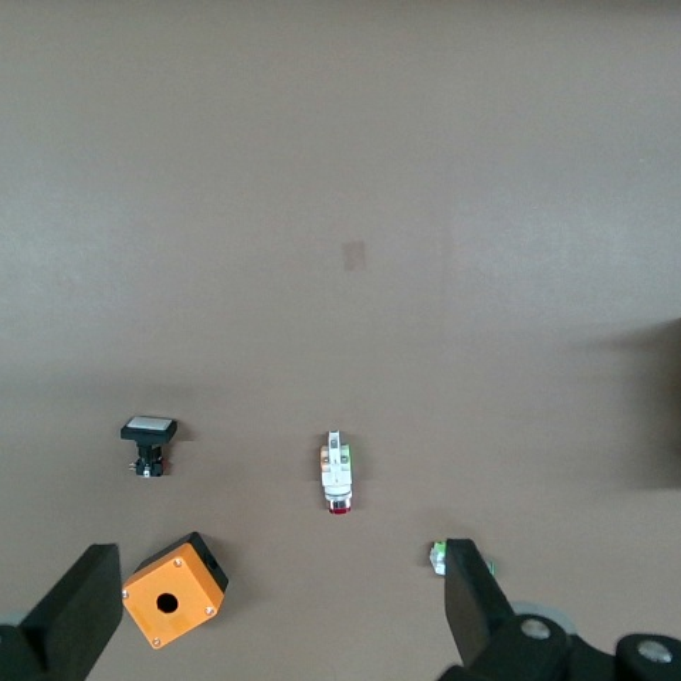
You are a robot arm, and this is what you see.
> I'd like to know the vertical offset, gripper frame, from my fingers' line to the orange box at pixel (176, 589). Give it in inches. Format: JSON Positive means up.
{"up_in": -8.2}
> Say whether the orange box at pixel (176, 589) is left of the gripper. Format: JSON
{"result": true}
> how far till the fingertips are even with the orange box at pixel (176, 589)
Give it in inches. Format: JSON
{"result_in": 14.1}
